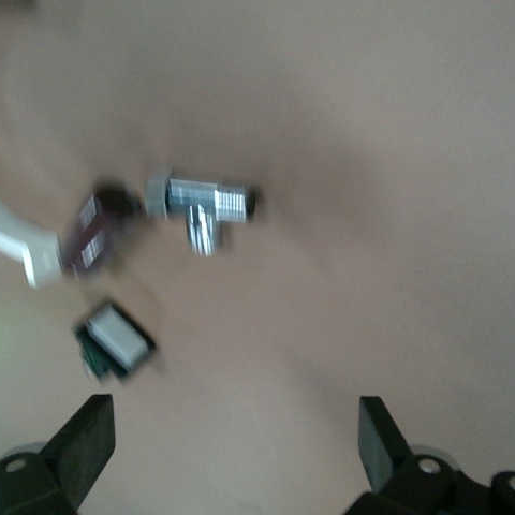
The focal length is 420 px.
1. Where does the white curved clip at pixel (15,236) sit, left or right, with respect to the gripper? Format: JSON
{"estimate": "left"}
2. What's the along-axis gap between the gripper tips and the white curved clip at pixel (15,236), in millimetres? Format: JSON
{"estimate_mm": 129}
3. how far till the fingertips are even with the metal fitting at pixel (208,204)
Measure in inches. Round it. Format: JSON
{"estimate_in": 2}
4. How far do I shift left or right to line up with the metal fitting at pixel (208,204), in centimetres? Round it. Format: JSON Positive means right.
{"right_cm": -2}
